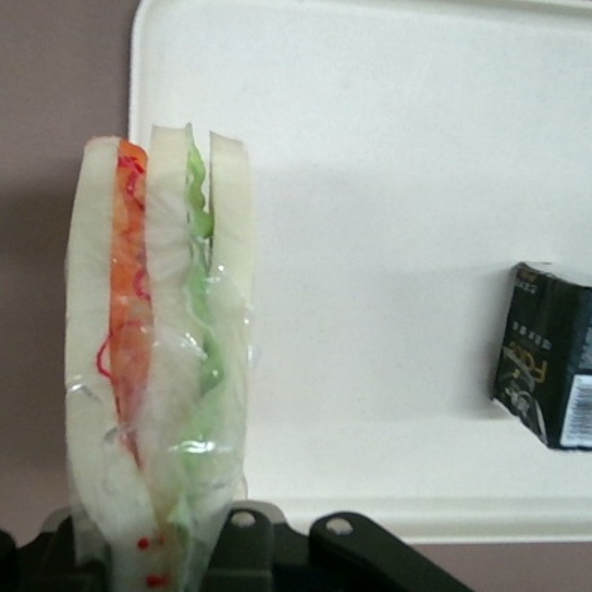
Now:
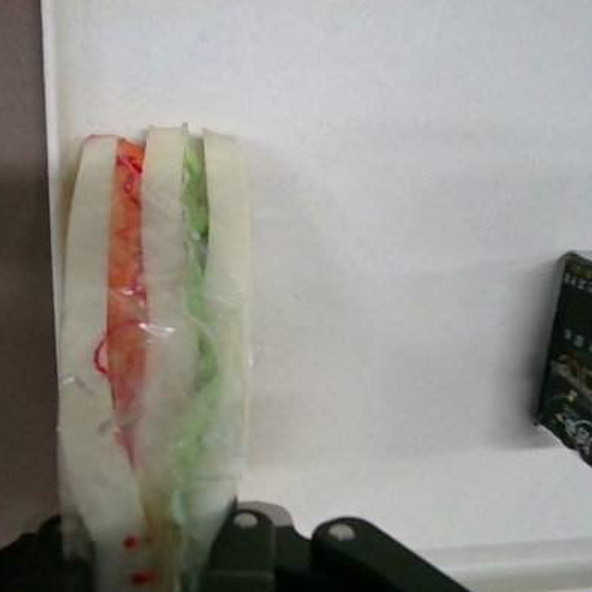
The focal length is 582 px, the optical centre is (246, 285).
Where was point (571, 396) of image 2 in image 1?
[516, 374]
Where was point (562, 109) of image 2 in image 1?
[517, 152]
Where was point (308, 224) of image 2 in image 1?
[317, 231]
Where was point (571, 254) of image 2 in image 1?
[522, 264]
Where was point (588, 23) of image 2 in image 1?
[538, 87]
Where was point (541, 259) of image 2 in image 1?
[499, 267]
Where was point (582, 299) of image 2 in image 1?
[526, 298]
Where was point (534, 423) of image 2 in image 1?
[490, 398]
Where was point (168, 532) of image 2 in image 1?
moved
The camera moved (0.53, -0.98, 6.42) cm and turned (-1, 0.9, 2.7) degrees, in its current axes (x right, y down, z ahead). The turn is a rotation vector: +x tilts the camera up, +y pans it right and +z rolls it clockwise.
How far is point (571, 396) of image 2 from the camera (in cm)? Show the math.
In image 1: (516, 374)
Lens distortion: small
Corrected for the turn = (516, 374) rotated by (1, -0.9, -2.7) degrees = (508, 351)
Disparity in x = 508 - 571 = -63 px
Pixels from centre = 508 - 246 = 262 px
Depth = (focal length × move right - pixels from centre × move ahead) / disparity = (582 × 0.53 - 262 × 6.42) / (-63) = (308.46 - 1682.04) / (-63) = -1373.58 / (-63) = 21.8 cm
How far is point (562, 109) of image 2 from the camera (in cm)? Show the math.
In image 1: (517, 152)
Lens distortion: small
Corrected for the turn = (517, 152) rotated by (1, -0.9, -2.7) degrees = (500, 130)
Disparity in x = 500 - 562 = -62 px
Pixels from centre = 500 - 246 = 254 px
Depth = (focal length × move right - pixels from centre × move ahead) / disparity = (582 × 0.53 - 254 × 6.42) / (-62) = (308.46 - 1630.68) / (-62) = -1322.22 / (-62) = 21.3 cm
